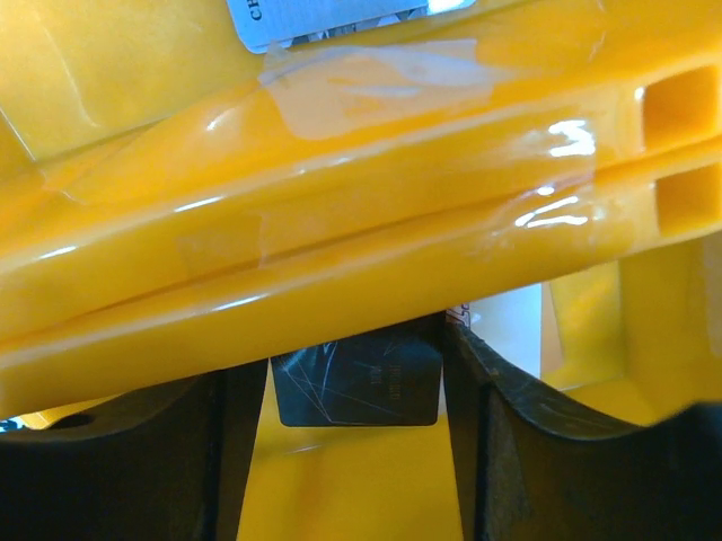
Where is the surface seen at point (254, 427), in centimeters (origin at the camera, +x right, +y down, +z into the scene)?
(-2.8, 4.1, 12.9)

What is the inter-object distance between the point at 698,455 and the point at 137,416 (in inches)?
2.87

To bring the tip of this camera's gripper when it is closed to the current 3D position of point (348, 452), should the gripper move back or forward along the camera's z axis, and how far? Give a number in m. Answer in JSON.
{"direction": "forward", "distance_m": 0.034}

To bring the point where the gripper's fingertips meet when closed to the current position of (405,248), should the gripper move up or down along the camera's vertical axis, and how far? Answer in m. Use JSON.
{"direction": "up", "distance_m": 0.022}

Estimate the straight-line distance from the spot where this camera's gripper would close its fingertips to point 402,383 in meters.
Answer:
0.022

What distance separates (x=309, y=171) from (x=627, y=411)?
14.9cm

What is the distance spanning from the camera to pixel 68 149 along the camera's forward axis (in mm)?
126

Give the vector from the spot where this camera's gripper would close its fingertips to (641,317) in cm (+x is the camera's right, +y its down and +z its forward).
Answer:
(9.2, -0.4, 0.3)

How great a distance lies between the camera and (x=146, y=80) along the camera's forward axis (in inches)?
4.64

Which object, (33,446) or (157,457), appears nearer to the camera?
(33,446)

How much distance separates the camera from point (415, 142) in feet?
0.210

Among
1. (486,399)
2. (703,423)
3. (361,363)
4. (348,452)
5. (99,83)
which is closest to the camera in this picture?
(703,423)

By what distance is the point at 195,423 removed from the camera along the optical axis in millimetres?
86

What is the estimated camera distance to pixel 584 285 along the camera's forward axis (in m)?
0.149

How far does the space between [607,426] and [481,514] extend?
0.132 feet

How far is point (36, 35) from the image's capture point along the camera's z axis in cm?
11.4

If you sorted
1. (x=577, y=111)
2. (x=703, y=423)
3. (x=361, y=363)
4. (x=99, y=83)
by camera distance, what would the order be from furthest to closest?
(x=361, y=363)
(x=99, y=83)
(x=577, y=111)
(x=703, y=423)

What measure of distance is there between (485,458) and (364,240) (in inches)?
1.94

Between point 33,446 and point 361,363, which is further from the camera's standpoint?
point 361,363

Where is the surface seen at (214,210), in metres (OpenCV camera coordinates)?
(-0.020, -0.008, 0.069)

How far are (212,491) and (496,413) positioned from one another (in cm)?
5.6

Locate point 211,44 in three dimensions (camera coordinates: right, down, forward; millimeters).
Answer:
(-34, -52, 114)

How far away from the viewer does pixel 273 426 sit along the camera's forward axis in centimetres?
17.7

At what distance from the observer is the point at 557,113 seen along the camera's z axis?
62mm

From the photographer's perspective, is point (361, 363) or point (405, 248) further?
point (361, 363)

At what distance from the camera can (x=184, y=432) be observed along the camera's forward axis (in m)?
0.081

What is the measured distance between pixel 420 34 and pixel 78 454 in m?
0.104
